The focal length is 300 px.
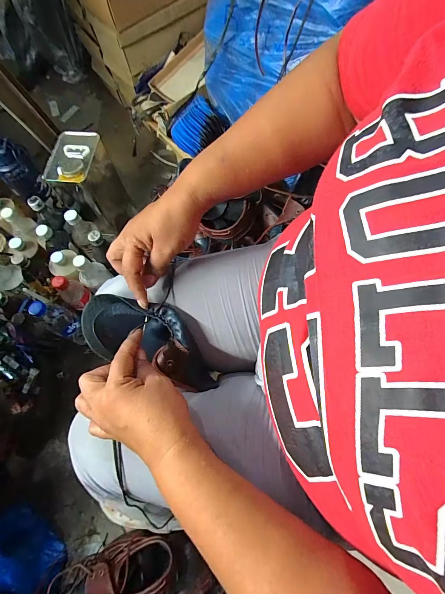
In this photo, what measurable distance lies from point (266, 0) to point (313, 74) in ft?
1.157

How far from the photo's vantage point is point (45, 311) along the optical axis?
0.633m

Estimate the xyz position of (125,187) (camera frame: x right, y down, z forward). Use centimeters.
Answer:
(-30.5, -34.2, 94.3)

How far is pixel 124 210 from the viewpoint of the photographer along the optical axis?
0.924 metres

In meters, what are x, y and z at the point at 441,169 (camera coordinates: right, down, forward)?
(0.104, -0.061, 0.143)

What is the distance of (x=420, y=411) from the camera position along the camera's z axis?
12.8cm

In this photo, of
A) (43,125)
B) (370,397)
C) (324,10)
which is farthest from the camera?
(43,125)

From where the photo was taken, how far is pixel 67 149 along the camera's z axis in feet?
2.435

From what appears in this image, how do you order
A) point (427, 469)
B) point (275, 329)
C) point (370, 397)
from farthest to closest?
point (275, 329)
point (370, 397)
point (427, 469)

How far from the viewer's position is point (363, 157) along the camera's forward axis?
6.78 inches

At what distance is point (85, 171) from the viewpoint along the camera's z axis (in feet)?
2.367

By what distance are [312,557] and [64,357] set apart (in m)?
0.756

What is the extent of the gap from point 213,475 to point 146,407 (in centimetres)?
7.7

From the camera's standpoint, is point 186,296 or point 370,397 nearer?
point 370,397

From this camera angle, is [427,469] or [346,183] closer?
[427,469]

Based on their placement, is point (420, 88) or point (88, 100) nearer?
point (420, 88)

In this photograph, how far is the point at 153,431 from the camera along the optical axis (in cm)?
25.2

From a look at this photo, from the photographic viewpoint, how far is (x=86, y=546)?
64.9 centimetres

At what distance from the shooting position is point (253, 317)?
35.4 cm

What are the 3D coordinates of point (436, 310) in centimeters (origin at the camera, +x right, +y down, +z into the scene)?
(9.6, 0.6, 13.6)

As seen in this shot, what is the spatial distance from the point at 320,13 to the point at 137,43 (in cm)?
58.8

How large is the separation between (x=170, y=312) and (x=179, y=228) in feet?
0.311

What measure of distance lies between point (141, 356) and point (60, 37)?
1.310 meters
